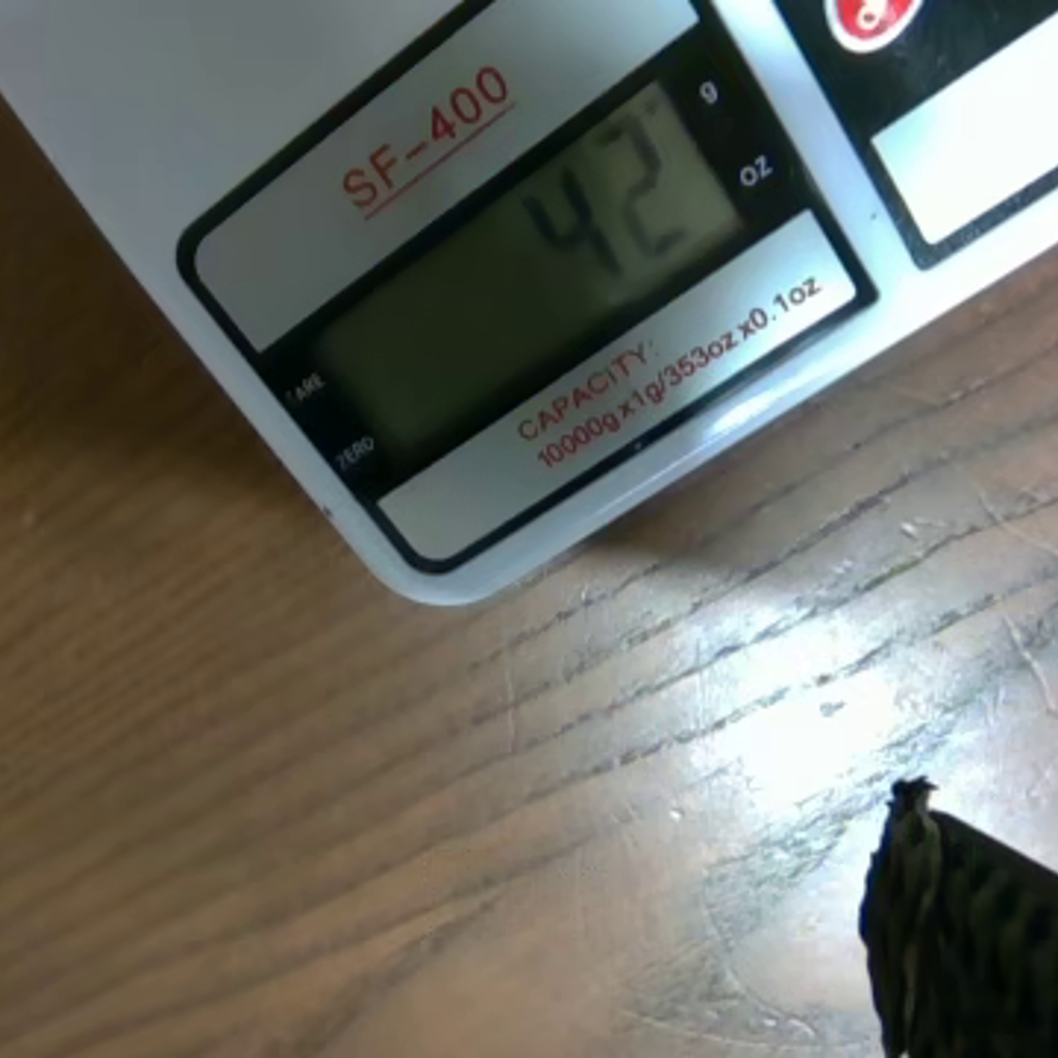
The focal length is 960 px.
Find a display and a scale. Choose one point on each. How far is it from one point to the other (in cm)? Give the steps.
Display: pixel (618, 216), depth ≈ 11.3 cm
Scale: pixel (521, 233), depth ≈ 11.4 cm
Difference across the image ≈ 1.2 cm
Depth difference = 11.4 - 11.3 = 0.1 cm
Total distance = √(difference across the image² + depth difference²) = √(1.2² + 0.1²) = 1.2 cm
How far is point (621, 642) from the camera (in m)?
0.148
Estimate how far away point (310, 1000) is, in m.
0.174
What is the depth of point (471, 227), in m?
0.114
